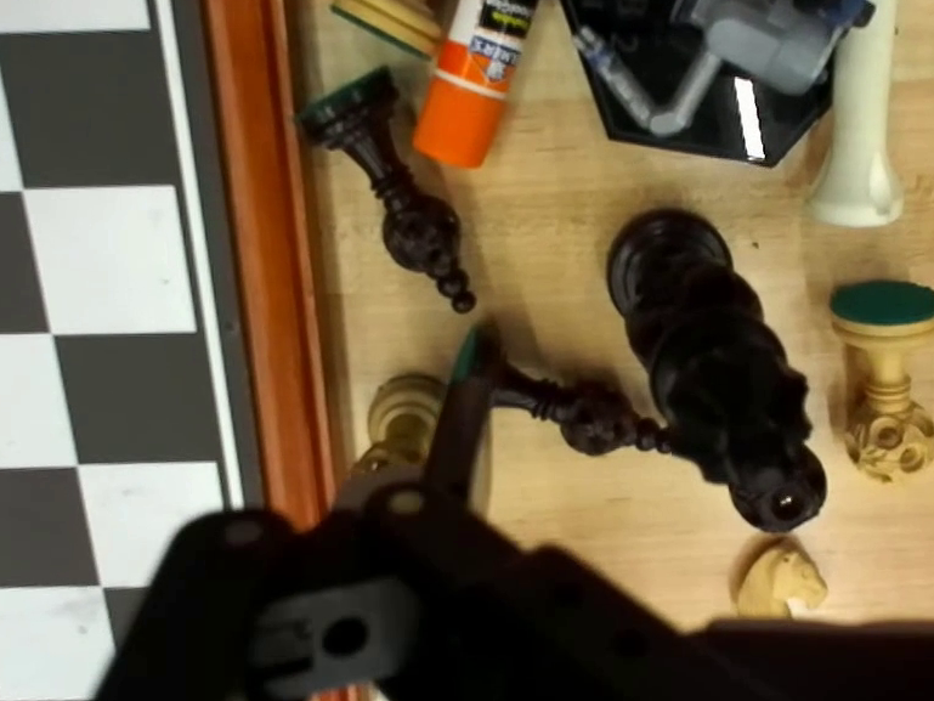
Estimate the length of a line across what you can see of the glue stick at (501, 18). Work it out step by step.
Physical size ≈ 1.8 cm
Opposite edges: (458, 4), (529, 27)
Size in pixels = √((529 − 458)² + (27 − 4)²) = 75 px
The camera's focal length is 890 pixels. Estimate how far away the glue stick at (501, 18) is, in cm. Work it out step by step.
Depth = focal length × physical size ÷ size in pixels = 890 × 1.8 ÷ 75 = 21.4 cm
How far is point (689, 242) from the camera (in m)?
0.240
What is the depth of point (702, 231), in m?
0.245
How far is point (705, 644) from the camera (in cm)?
8.6
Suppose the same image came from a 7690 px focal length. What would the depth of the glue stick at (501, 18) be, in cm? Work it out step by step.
Depth = focal length × physical size ÷ size in pixels = 7690 × 1.8 ÷ 75 = 184.6 cm
